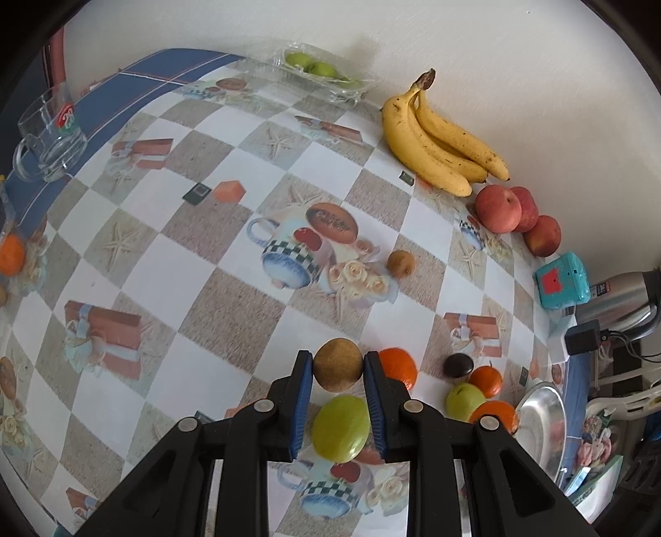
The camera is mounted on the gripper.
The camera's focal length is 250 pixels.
true width of the small round brown fruit at (x=400, y=262) (millimetres): 27
depth reading for the small round brown fruit at (x=400, y=262) (millimetres): 220
